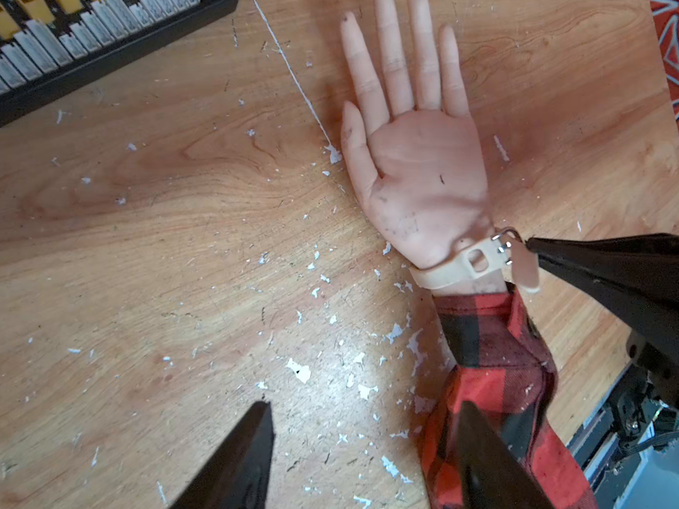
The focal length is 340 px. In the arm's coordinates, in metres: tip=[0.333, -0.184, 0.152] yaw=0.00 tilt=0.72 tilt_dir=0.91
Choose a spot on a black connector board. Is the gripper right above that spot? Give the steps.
Black connector board: pixel (10, 17)
Where the gripper would land: (263, 327)
Error right in the image ≈ -0.116 m
Error up in the image ≈ 0.140 m
Image right, in the arm's axes = (cos(yaw), sin(yaw)) = (cos(0.00), sin(0.00)) = (1.000, 0.000)
Image up, in the arm's axes = (-sin(yaw), cos(yaw)) = (0.000, 1.000)
Move = error right * image right + error up * image up = -0.116 * (1.000, 0.000) + 0.140 * (0.000, 1.000) = (-0.116, 0.140) m
Target = tip + move = (0.333, -0.184) + (-0.116, 0.140) = (0.217, -0.044) m
Distance to move = sqrt((-0.116)^2 + 0.140^2) = 0.182 m
Lined up (within 0.02 m)? 0.182 >= 0.02, so no
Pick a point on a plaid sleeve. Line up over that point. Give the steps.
Plaid sleeve: pixel (505, 372)
Where the gripper would land: (263, 327)
Error right in the image ≈ 0.137 m
Error up in the image ≈ -0.029 m
Image right, in the arm's axes = (cos(yaw), sin(yaw)) = (cos(0.00), sin(0.00)) = (1.000, 0.000)
Image up, in the arm's axes = (-sin(yaw), cos(yaw)) = (0.000, 1.000)
Move = error right * image right + error up * image up = 0.137 * (1.000, 0.000) + (-0.029) * (0.000, 1.000) = (0.137, -0.029) m
Target = tip + move = (0.333, -0.184) + (0.137, -0.029) = (0.470, -0.213) m
Distance to move = sqrt(0.137^2 + (-0.029)^2) = 0.140 m
Already lined up (within 0.02 m)? 0.140 >= 0.02, so no
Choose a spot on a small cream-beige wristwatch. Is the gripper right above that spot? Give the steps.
Small cream-beige wristwatch: pixel (502, 251)
Where the gripper would land: (263, 327)
Error right in the image ≈ 0.134 m
Error up in the image ≈ 0.043 m
Image right, in the arm's axes = (cos(yaw), sin(yaw)) = (cos(0.00), sin(0.00)) = (1.000, 0.000)
Image up, in the arm's axes = (-sin(yaw), cos(yaw)) = (0.000, 1.000)
Move = error right * image right + error up * image up = 0.134 * (1.000, 0.000) + 0.043 * (0.000, 1.000) = (0.134, 0.043) m
Target = tip + move = (0.333, -0.184) + (0.134, 0.043) = (0.467, -0.141) m
Distance to move = sqrt(0.134^2 + 0.043^2) = 0.141 m
Lined up (within 0.02 m)? 0.141 >= 0.02, so no
